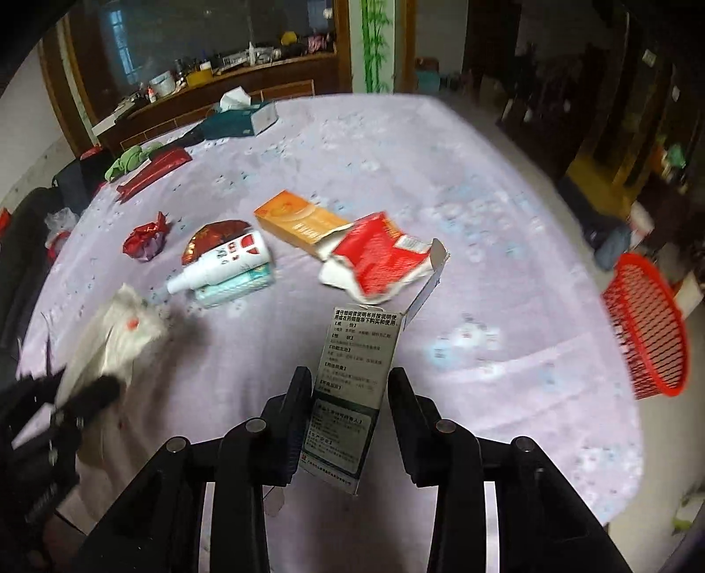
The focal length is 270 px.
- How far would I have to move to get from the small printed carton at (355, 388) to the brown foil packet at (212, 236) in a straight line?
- 19.8 cm.
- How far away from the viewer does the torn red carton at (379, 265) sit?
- 23.1 cm.
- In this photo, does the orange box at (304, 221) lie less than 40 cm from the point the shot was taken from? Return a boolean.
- True
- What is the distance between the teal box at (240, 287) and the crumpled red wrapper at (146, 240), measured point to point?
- 15.6 cm.
